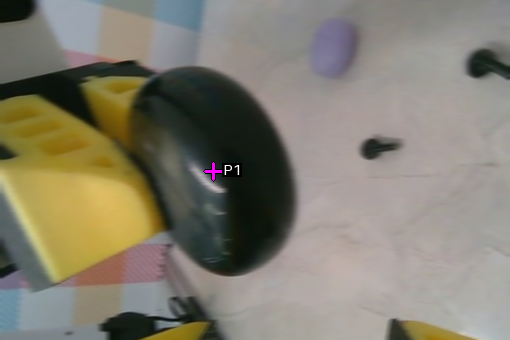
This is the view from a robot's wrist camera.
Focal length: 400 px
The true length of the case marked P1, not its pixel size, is five centimetres.
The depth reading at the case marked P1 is seven centimetres.
